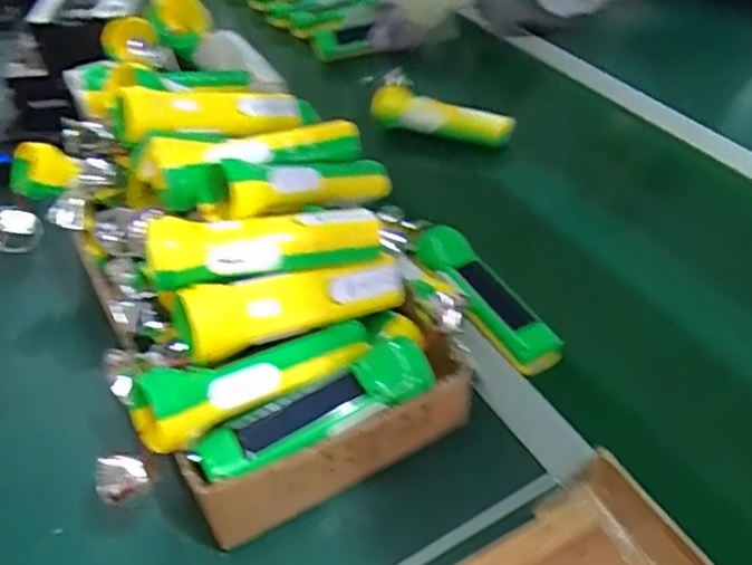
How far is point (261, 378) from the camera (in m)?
0.43
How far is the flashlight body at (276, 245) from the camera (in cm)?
49.7
